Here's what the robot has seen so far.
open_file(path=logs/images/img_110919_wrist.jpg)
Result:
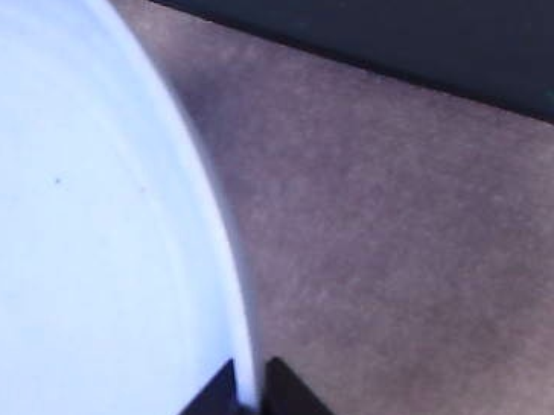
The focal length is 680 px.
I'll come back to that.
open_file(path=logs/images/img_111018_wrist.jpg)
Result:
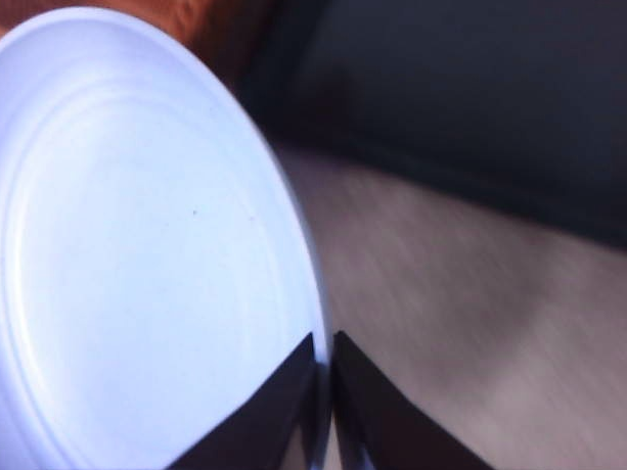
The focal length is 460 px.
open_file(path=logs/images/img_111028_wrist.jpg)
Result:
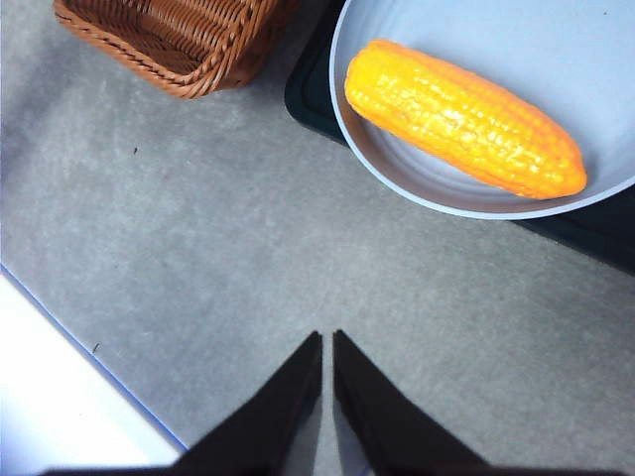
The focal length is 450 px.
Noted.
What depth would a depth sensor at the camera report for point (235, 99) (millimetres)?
336
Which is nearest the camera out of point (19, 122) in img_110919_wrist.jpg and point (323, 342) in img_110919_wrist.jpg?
point (19, 122) in img_110919_wrist.jpg
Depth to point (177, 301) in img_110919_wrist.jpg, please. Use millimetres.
135
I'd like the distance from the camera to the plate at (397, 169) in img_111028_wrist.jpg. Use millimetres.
260
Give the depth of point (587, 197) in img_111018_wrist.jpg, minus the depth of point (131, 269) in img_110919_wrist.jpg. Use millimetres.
76
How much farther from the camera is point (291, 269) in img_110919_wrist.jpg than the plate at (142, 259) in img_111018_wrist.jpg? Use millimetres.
125
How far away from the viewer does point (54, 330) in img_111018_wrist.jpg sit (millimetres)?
189
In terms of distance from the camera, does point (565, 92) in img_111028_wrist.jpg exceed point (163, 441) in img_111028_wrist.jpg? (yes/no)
No
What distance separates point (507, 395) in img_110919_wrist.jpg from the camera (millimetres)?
257
